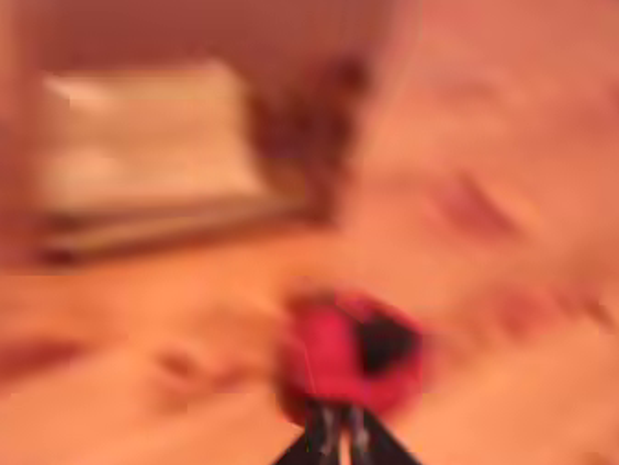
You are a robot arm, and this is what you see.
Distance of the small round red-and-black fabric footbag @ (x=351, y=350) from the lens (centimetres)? 33.9
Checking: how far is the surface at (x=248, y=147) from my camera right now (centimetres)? 39.4
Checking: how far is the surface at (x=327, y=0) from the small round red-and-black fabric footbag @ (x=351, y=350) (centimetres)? 14.7
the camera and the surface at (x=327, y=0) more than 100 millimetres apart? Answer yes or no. yes
